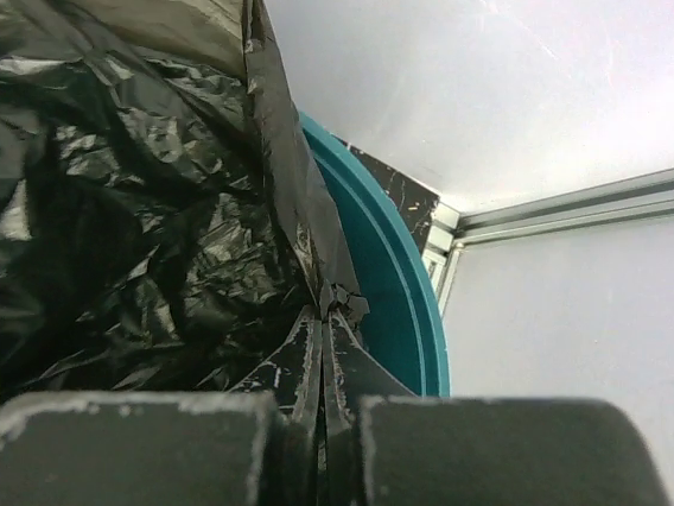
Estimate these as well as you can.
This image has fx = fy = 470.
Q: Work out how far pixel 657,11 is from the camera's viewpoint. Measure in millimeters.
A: It's roughly 247 millimeters from the lens.
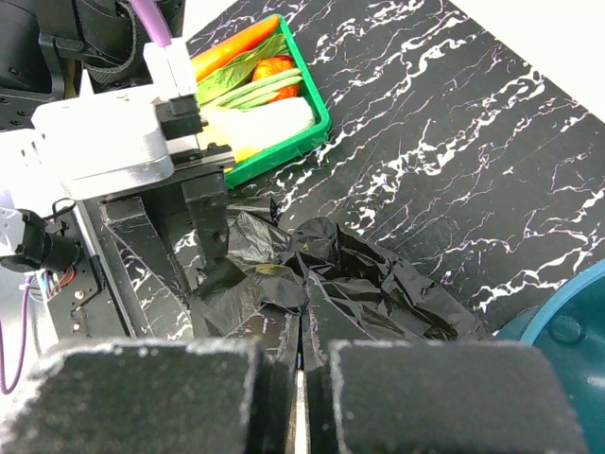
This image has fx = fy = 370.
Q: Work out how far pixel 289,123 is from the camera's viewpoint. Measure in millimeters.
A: It's roughly 549 millimeters from the lens.
